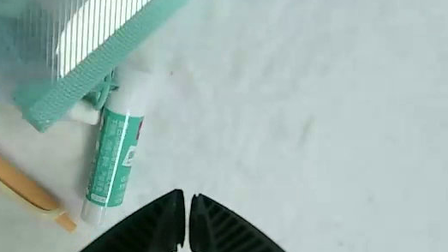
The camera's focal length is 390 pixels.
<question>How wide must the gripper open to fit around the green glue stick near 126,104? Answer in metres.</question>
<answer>approximately 0.018 m</answer>
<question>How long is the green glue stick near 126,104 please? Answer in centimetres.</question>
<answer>approximately 8.1 cm</answer>
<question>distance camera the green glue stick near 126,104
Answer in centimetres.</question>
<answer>approximately 17.4 cm</answer>
